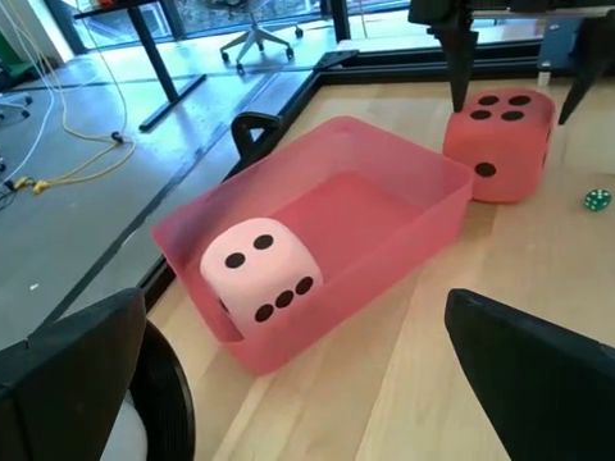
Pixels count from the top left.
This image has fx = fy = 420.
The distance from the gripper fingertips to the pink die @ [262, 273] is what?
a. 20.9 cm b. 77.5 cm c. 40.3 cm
a.
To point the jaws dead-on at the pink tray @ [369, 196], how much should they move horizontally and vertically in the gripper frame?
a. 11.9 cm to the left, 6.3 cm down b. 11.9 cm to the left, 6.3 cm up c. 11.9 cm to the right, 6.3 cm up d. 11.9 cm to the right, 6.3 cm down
d.
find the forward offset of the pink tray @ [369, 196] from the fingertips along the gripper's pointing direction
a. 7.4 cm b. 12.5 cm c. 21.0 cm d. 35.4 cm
d.
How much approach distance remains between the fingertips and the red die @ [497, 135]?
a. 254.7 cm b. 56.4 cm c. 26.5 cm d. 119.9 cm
c.
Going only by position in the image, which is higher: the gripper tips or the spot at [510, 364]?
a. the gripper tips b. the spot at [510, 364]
a.
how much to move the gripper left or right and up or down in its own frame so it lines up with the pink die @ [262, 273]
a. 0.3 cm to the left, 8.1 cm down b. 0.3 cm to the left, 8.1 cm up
a.
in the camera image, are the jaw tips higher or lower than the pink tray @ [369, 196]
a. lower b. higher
a.
